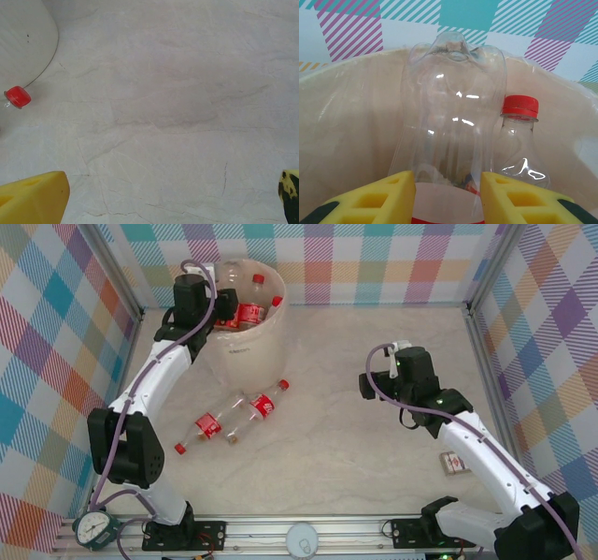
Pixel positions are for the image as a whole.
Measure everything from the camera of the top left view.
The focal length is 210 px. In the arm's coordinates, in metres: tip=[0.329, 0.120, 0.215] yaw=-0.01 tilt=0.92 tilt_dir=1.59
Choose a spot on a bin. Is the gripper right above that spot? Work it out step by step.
Bin: at (26, 36)
Where the gripper would land: (178, 197)
Gap right in the image ~ -0.215 m
Gap up in the image ~ 0.210 m
Image right, in the arm's axes = (cos(yaw), sin(yaw)) = (cos(-0.01), sin(-0.01)) = (1.000, -0.010)
Image up, in the arm's axes = (-sin(yaw), cos(yaw)) = (0.010, 1.000)
Move = gap right * image right + gap up * image up = -0.215 * (1.000, -0.010) + 0.210 * (0.010, 1.000) = (-0.213, 0.212) m
New position = tip + move = (0.329, 0.120) + (-0.213, 0.212) = (0.116, 0.332) m
Distance to move = sqrt((-0.213)**2 + 0.212**2) = 0.301 m
Lined up (within 0.02 m)? 0.301 >= 0.02, so no
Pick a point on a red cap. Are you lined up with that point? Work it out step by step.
Red cap: at (17, 96)
Where the gripper would land: (178, 197)
Gap right in the image ~ -0.227 m
Gap up in the image ~ 0.131 m
Image right, in the arm's axes = (cos(yaw), sin(yaw)) = (cos(-0.01), sin(-0.01)) = (1.000, -0.010)
Image up, in the arm's axes = (-sin(yaw), cos(yaw)) = (0.010, 1.000)
Move = gap right * image right + gap up * image up = -0.227 * (1.000, -0.010) + 0.131 * (0.010, 1.000) = (-0.226, 0.133) m
New position = tip + move = (0.329, 0.120) + (-0.226, 0.133) = (0.103, 0.253) m
Distance to move = sqrt((-0.226)**2 + 0.133**2) = 0.262 m
Lined up (within 0.02 m)? 0.262 >= 0.02, so no
